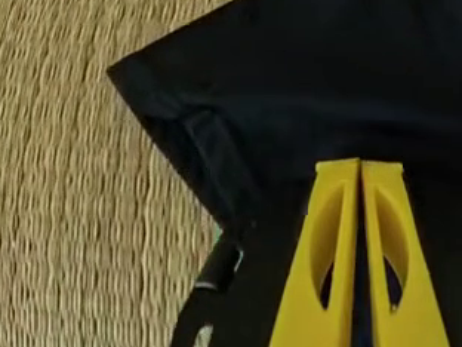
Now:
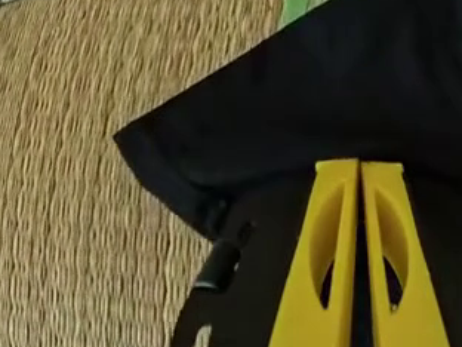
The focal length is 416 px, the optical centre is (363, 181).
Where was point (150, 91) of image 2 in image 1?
[132, 36]
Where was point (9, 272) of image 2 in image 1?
out of view
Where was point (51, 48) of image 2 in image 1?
out of view
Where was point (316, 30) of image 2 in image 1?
out of view
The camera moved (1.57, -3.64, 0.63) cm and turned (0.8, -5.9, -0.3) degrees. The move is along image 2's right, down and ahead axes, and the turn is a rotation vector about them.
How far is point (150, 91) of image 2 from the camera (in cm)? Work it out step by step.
Match in image 1: (132, 36)
Lens distortion: too large to triangulate
Depth ≈ 27.8 cm
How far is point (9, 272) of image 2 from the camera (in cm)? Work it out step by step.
Match in image 1: out of view, so can't triangulate
Depth ≈ 24.9 cm
